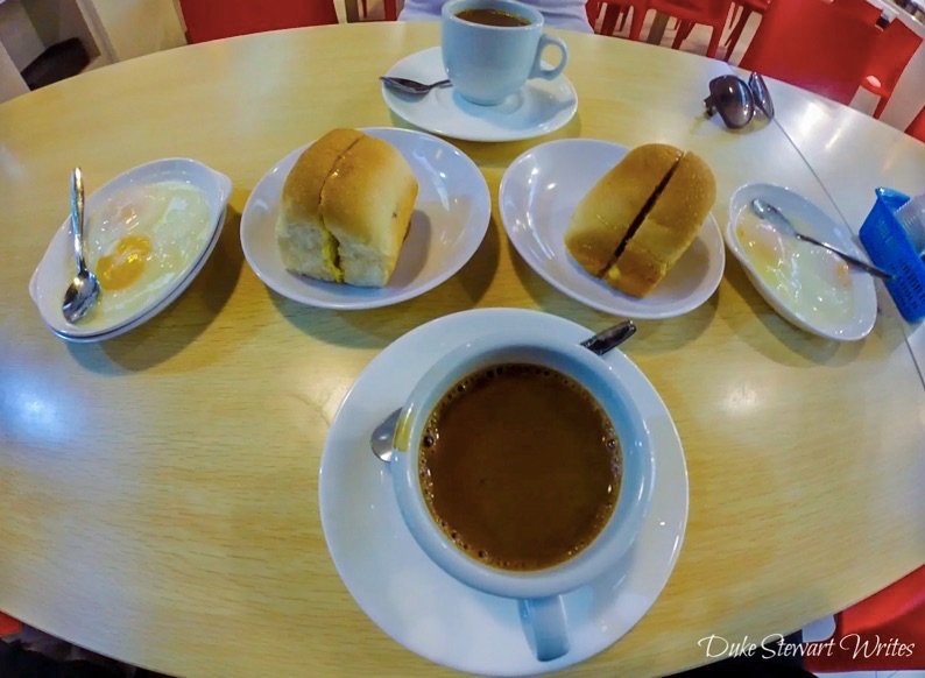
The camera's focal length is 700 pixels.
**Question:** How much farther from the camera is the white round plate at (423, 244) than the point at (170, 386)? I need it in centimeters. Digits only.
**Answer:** 5.7

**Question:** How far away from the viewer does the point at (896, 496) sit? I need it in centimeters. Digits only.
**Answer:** 35.6

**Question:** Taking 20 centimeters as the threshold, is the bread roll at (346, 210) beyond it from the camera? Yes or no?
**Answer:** yes

